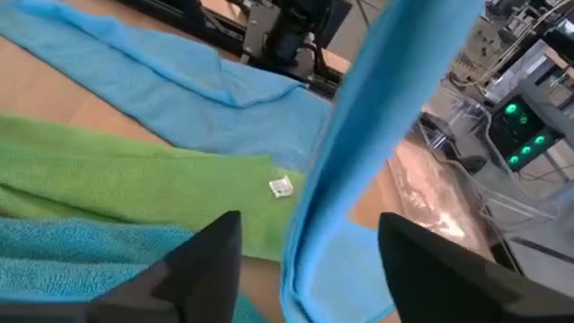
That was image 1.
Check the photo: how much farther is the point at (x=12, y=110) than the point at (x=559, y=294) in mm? 249
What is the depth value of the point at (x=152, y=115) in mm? 390
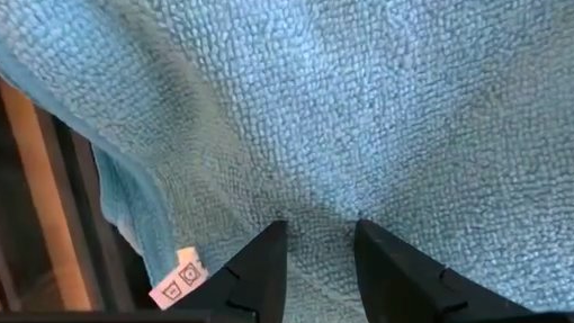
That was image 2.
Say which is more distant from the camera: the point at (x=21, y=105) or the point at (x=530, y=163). point at (x=21, y=105)
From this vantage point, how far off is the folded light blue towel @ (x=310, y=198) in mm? 107
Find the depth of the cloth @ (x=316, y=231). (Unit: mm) 110
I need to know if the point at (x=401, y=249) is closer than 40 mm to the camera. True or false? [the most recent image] False
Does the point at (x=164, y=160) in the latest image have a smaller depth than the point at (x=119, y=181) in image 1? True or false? True
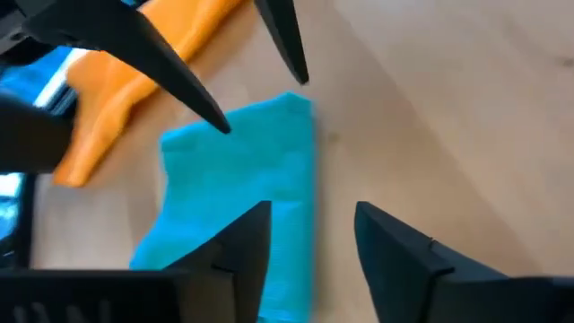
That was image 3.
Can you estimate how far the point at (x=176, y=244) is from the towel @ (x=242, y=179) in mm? 80
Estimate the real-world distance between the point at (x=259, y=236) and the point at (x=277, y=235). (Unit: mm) 125
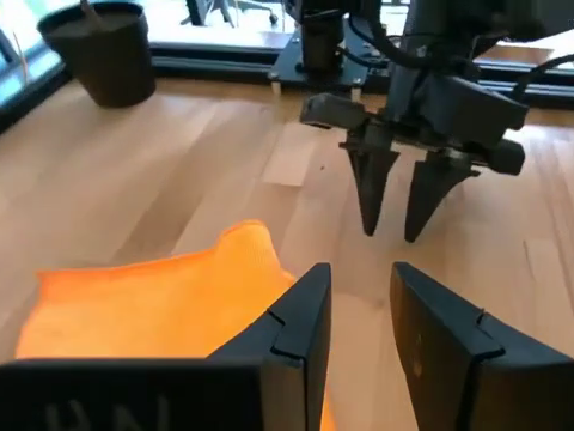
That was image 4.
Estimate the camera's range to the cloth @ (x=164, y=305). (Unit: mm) 314
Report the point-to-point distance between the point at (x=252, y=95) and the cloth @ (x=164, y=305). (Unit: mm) 318
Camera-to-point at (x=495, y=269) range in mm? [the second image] 106
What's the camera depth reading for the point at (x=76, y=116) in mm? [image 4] 521
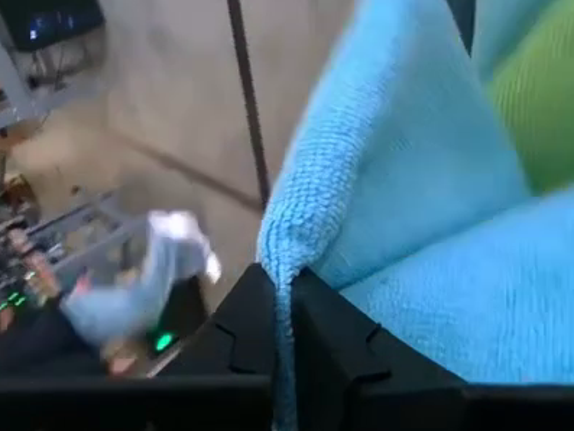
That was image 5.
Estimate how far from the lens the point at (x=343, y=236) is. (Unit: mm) 111
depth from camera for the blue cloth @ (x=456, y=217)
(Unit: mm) 133
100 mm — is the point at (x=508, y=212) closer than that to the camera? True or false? False
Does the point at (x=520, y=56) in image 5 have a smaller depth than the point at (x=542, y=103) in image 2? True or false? False
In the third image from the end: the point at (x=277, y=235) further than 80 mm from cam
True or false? True
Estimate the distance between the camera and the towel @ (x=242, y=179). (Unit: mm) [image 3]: 227
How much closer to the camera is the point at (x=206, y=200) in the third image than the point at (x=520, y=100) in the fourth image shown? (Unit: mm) 214
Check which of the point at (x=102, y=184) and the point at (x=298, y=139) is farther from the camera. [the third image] point at (x=102, y=184)
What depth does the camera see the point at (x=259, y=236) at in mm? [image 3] 74
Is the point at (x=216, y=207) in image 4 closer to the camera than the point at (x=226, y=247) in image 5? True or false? True
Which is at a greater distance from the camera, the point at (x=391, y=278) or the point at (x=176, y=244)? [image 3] point at (x=176, y=244)
